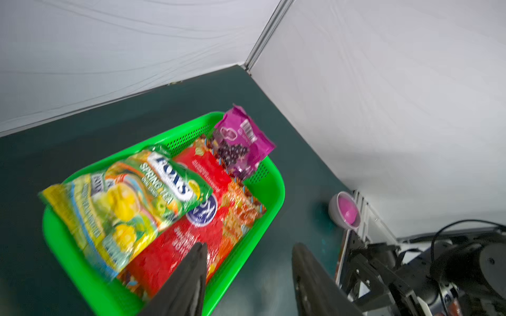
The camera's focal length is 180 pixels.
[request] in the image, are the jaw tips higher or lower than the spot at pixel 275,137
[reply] Lower
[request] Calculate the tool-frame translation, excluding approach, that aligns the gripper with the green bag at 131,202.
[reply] 156 millimeters to the left, then 71 millimeters down
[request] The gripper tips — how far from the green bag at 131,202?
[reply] Approx. 209 millimeters
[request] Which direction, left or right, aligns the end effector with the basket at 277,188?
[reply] Right
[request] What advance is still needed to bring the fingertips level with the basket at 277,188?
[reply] Approx. 289 millimeters
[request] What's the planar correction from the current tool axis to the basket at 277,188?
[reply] 67 millimeters to the right, then 181 millimeters down
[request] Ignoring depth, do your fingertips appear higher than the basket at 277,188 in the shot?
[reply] No
